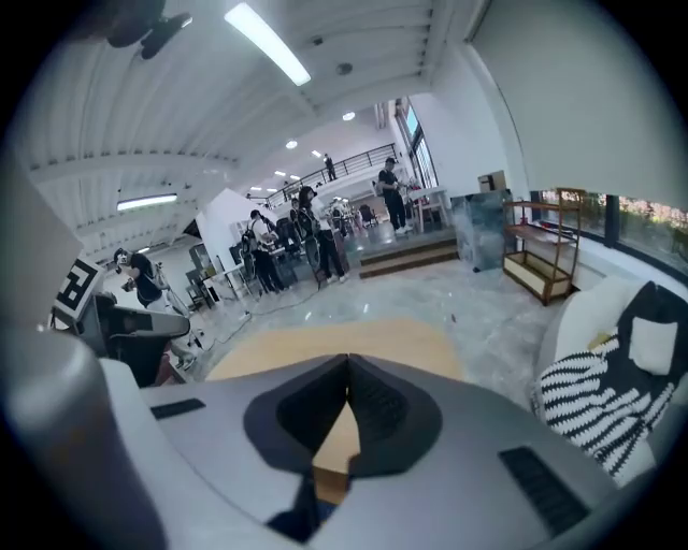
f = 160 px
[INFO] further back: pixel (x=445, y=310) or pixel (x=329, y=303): pixel (x=329, y=303)
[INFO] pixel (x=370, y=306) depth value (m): 1.58
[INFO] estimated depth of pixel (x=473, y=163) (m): 1.57
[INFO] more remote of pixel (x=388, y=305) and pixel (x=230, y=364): pixel (x=388, y=305)
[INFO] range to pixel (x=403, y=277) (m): 1.91
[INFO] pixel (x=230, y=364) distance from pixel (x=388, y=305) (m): 1.30
